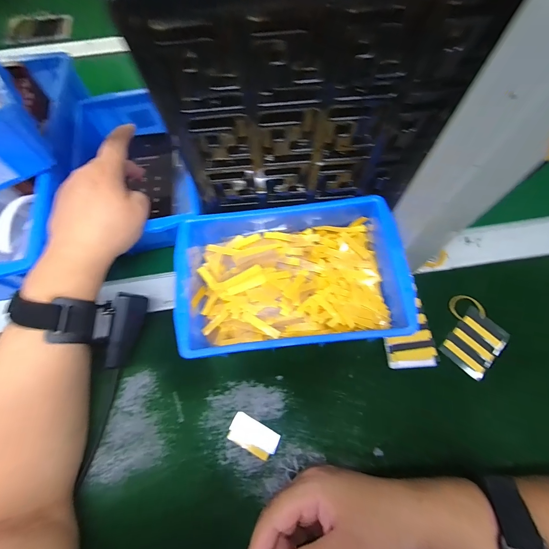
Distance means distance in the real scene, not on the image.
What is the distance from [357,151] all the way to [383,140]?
19mm

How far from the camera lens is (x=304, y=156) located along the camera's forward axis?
225mm

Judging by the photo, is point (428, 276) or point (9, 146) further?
point (428, 276)

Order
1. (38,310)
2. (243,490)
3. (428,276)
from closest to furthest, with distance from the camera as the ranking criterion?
1. (38,310)
2. (243,490)
3. (428,276)

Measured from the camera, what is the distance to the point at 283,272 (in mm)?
294

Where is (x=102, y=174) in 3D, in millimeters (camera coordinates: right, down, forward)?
(-146, -85, 252)

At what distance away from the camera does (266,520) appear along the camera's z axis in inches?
7.89

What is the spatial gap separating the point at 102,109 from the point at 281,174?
0.286 metres

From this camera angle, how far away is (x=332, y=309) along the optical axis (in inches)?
10.66

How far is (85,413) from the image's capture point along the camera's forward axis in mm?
262

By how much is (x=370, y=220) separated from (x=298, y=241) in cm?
7.7

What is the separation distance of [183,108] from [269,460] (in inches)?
11.16

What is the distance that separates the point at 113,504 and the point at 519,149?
0.396 metres

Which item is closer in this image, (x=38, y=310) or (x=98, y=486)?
(x=38, y=310)

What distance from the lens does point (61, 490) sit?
0.766 ft

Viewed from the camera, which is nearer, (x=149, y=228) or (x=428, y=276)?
(x=149, y=228)

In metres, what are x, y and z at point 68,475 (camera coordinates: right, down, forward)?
(-0.167, 0.164, 0.241)

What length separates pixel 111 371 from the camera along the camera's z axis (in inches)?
11.24

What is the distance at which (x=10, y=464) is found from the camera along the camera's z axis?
205 millimetres

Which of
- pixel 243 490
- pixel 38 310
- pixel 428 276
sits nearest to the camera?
pixel 38 310

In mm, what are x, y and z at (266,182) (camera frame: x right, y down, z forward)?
(-7, -80, 256)

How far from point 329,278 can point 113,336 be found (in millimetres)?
208

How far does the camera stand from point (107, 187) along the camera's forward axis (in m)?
0.250
